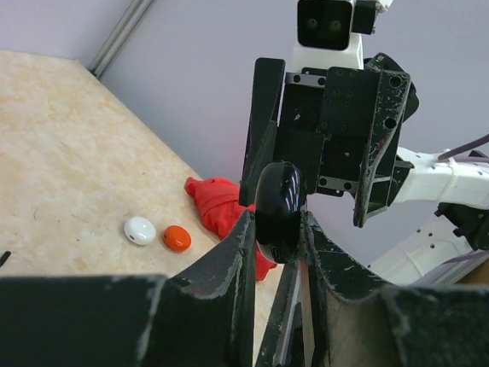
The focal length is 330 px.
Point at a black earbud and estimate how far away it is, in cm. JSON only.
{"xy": [282, 196], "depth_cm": 14.0}
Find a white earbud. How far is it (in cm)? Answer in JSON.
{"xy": [139, 230], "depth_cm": 50.2}
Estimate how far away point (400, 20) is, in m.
0.72
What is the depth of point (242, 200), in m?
0.20
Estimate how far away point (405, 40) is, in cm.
73.1
